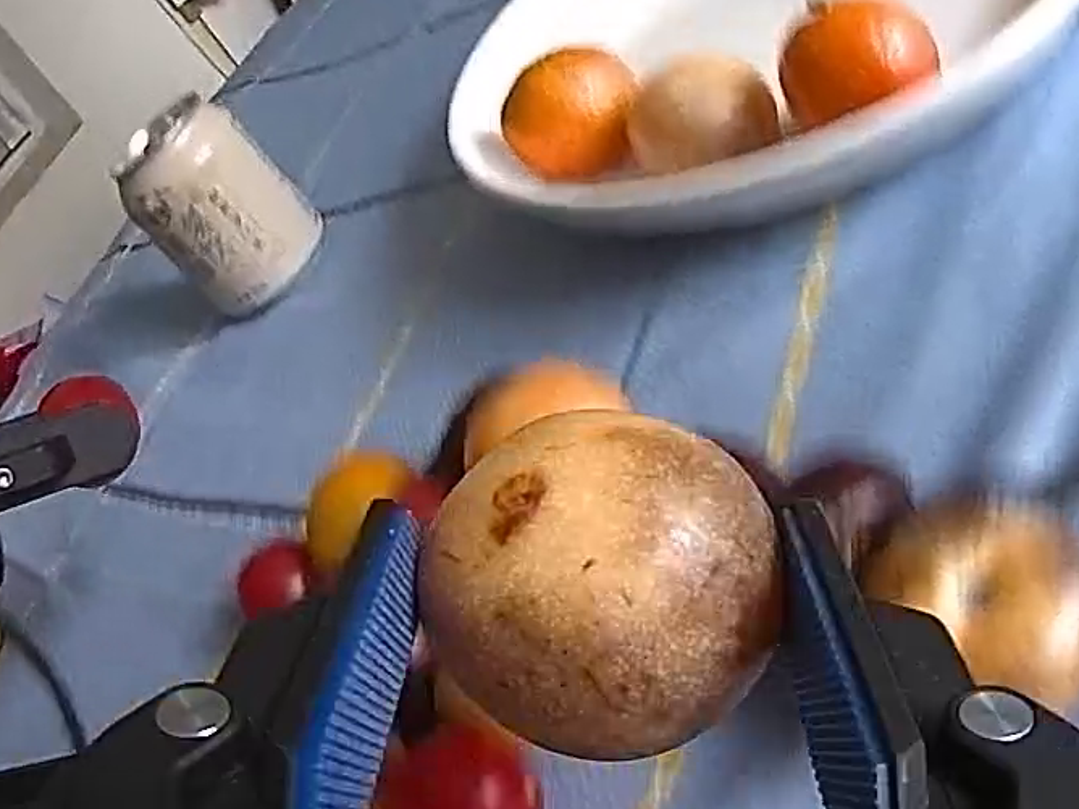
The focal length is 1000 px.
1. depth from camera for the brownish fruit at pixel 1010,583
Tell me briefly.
The estimated depth of the brownish fruit at pixel 1010,583 from the camera is 0.147 meters.
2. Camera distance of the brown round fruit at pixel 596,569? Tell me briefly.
The range from the camera to the brown round fruit at pixel 596,569 is 0.100 meters.
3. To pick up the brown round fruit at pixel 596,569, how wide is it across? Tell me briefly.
The brown round fruit at pixel 596,569 is roughly 0.039 meters across.
